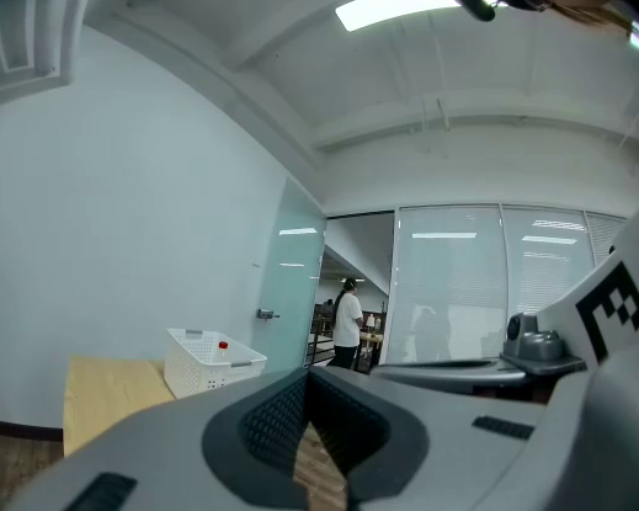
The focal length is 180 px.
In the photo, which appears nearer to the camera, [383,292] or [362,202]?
[362,202]

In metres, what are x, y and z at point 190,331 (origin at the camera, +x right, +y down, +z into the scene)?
(-0.536, 0.309, 0.628)

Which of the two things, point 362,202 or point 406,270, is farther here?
point 362,202

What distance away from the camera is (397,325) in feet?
5.47

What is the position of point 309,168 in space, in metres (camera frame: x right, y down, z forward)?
(-0.130, -1.253, 2.558)

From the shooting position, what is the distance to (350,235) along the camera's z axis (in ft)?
11.41

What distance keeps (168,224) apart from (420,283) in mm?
2111

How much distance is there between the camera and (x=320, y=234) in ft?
7.61

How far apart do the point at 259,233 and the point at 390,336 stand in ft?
5.17

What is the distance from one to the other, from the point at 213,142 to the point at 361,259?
11.070 ft

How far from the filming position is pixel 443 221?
1.76 m

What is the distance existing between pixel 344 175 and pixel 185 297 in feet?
7.81

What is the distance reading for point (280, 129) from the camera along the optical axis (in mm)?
1984

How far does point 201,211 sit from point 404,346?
2.05 metres

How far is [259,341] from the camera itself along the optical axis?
143.4 centimetres

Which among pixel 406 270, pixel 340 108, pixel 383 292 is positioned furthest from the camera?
pixel 383 292

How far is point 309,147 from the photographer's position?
240.5 cm

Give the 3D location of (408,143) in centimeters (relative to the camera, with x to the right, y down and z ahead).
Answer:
(116.5, -148.6, 218.1)

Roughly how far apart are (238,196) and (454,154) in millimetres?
2399

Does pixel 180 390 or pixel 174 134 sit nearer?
pixel 180 390

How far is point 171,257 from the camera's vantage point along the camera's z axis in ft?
3.12

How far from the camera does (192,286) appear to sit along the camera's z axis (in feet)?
3.48

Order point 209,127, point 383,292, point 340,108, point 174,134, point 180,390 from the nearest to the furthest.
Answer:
point 180,390, point 174,134, point 209,127, point 340,108, point 383,292
